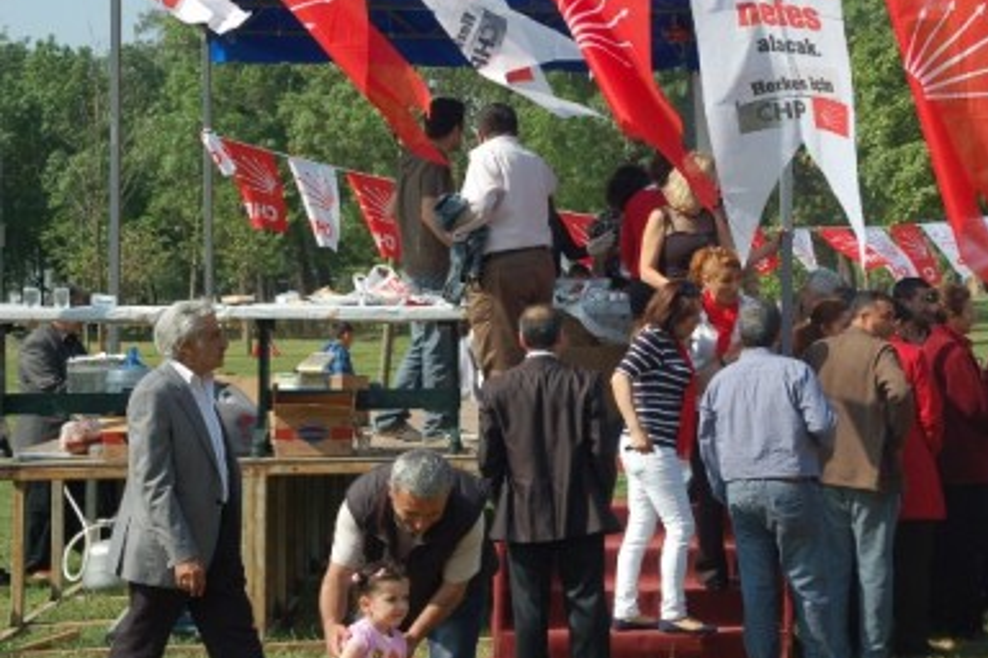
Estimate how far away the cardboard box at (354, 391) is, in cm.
1178.9
